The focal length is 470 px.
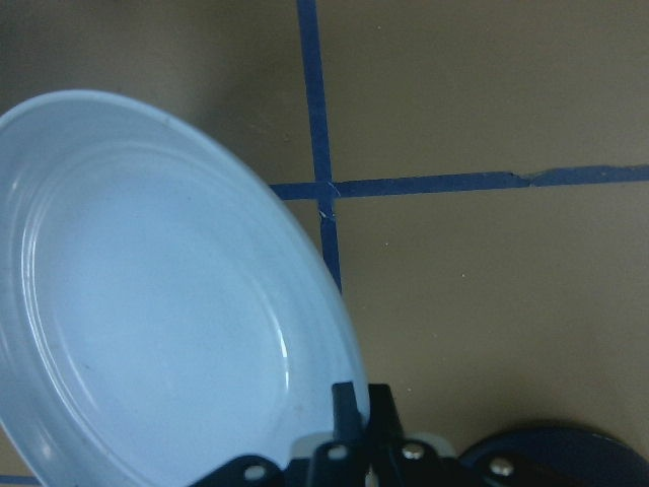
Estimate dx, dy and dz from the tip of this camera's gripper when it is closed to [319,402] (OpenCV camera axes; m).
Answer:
(-0.015, 0.005, 0.029)

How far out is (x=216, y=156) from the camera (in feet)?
0.598

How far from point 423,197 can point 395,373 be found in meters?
0.122

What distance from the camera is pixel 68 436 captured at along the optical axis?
0.719 ft

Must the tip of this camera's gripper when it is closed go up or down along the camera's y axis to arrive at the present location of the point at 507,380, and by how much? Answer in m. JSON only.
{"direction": "down", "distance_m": 0.032}

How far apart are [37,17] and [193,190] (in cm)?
16.5

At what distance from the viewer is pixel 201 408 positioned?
0.211 metres

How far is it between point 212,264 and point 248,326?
0.031 metres

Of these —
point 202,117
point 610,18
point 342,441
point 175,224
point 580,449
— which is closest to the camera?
point 342,441

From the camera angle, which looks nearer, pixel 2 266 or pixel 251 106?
pixel 2 266

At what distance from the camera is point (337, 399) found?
5.78 inches

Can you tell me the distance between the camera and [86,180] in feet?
0.632

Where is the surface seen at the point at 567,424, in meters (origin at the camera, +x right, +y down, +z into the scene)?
(0.158, 0.123, 0.312)

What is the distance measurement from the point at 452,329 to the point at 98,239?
0.686ft

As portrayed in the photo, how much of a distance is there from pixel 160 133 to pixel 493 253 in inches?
7.66

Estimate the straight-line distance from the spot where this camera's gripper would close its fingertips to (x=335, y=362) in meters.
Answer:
0.025

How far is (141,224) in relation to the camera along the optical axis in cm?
20.0

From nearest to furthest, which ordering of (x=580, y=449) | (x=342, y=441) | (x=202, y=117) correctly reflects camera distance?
(x=342, y=441), (x=202, y=117), (x=580, y=449)

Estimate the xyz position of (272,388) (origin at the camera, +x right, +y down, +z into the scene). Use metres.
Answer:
(-0.025, 0.062, 0.198)

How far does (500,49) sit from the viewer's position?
0.239 meters

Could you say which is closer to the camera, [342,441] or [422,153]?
[342,441]

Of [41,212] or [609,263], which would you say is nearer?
[41,212]

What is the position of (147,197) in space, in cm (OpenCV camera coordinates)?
(-7.6, -1.8, 19.5)

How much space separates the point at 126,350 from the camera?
8.64 inches

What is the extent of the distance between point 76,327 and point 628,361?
1.035 feet

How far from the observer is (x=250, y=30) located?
0.251 meters

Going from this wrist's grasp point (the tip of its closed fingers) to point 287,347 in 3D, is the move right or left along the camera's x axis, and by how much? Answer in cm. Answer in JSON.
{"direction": "left", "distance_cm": 2.9}
